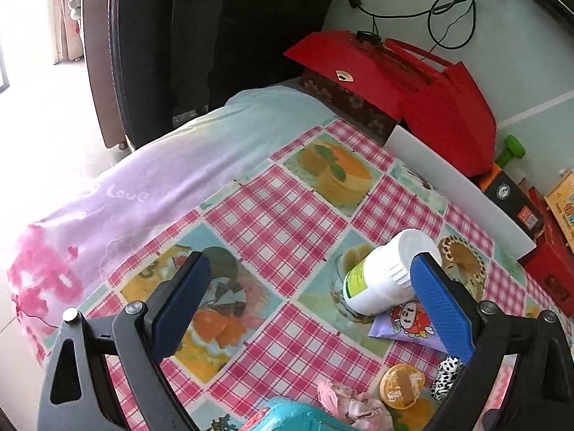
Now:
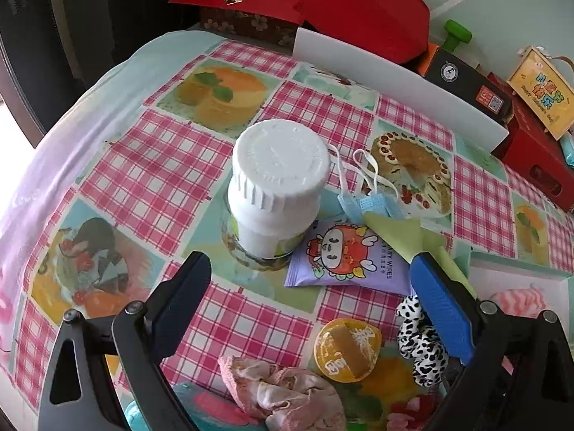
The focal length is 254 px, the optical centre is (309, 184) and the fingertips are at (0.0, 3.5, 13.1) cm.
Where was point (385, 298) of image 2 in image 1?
[428, 356]
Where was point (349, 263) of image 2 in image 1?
[418, 326]
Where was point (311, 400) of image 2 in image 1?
[381, 414]
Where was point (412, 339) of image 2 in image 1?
[447, 385]
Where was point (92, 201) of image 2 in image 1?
[218, 231]
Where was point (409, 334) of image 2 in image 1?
[445, 382]
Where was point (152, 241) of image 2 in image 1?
[274, 282]
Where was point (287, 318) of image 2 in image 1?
[366, 359]
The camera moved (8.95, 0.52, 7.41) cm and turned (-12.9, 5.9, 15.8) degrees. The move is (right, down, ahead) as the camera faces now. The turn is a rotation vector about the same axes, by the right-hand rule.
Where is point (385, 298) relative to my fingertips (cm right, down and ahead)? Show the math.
Match in image 1: (428, 356)
Lens distortion: too large to triangulate
Depth by eye ≈ 19.5 cm
Right of the camera ≈ 6.5 cm
Down from the camera ≈ 9.8 cm
Offset = (right, down, depth) - fingertips = (6.5, 9.8, 19.5) - (0.0, 3.5, 13.1) = (6.5, 6.3, 6.4) cm
Between the fingers? no
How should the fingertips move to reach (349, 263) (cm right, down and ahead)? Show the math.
Match in image 1: (418, 326)
Lens distortion: too large to triangulate
Depth by eye ≈ 17.9 cm
Right of the camera ≈ 3.0 cm
Down from the camera ≈ 5.8 cm
Offset = (right, down, depth) - fingertips = (3.0, 5.8, 17.9) - (0.0, 3.5, 13.1) = (3.0, 2.3, 4.8) cm
Between the fingers? no
